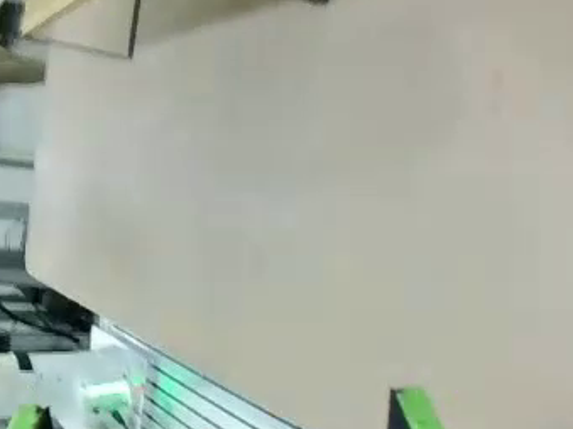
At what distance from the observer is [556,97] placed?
353mm

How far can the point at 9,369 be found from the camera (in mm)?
903

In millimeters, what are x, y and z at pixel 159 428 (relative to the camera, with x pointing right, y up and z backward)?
(-206, -359, -957)

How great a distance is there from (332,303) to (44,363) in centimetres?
66.9

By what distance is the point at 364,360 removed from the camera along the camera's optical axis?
0.458m

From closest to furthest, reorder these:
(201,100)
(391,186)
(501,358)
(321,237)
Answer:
(501,358), (391,186), (321,237), (201,100)

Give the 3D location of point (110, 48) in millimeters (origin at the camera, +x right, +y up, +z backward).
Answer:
(-264, 259, -884)

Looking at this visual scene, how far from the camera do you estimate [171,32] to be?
0.739 meters

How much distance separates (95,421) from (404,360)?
2.398ft

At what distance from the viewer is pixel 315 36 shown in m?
0.531

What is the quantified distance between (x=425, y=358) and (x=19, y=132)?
4.405m

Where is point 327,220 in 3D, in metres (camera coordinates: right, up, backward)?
(0.034, -0.005, -0.505)

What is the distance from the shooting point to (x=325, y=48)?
520 millimetres

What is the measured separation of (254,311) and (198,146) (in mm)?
207

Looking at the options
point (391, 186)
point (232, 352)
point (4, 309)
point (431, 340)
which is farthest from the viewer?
point (4, 309)

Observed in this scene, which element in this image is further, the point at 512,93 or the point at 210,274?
the point at 210,274

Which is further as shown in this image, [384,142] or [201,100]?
[201,100]

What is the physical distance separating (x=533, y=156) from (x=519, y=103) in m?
0.036

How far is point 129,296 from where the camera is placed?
76.5 centimetres

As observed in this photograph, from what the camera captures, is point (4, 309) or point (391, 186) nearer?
point (391, 186)

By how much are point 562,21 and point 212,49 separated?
1.352 ft

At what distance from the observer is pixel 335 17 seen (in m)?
0.512

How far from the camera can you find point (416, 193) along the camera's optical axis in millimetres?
435
